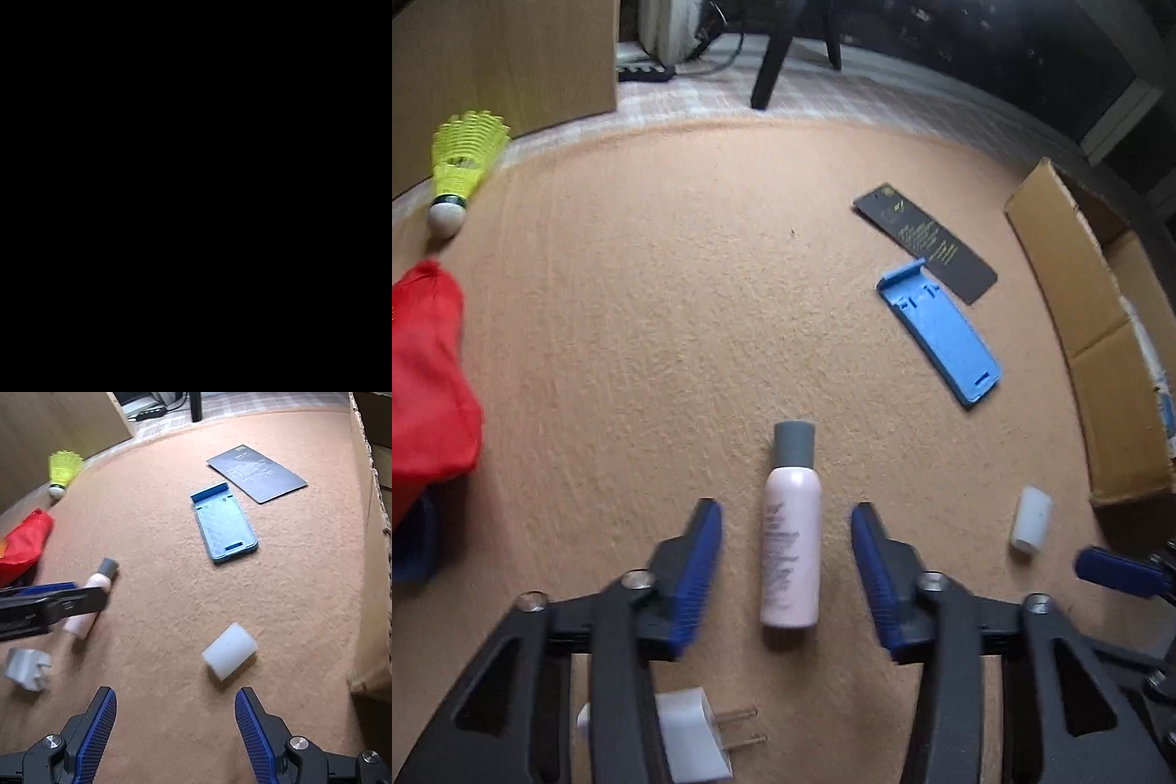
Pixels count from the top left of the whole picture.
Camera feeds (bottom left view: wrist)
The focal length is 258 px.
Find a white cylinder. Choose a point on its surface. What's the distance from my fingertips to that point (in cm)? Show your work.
Where the fingertips would meet: pixel (176, 695), depth ≈ 12.9 cm
White cylinder: pixel (229, 650), depth ≈ 14.1 cm
Ahead = object depth - fingertip depth = 14.1 - 12.9 = 1.2 cm
Right of the fingertips ≈ 3.0 cm
Down from the fingertips ≈ -2.2 cm
Distance = √(ahead² + right² + down²) = √(1.2² + 3.0² + (-2.2)²) = 3.9 cm
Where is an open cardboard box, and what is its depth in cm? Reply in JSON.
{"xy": [376, 525], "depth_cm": 8.9}
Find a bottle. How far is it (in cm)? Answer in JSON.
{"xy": [80, 624], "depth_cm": 19.3}
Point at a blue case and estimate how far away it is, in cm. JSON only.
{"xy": [222, 525], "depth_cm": 18.4}
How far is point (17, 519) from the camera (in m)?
0.404
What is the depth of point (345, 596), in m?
0.132
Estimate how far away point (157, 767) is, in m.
0.145
